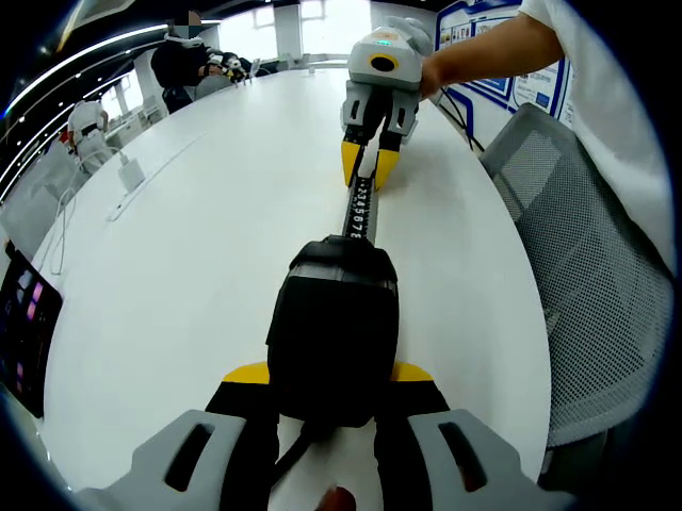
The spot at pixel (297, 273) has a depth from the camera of 71 millimeters.
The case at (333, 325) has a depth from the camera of 65 millimeters.
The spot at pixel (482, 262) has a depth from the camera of 180 millimeters.
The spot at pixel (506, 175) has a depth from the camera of 280 millimeters.
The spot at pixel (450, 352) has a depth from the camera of 133 millimeters.
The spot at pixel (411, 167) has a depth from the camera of 277 millimeters.
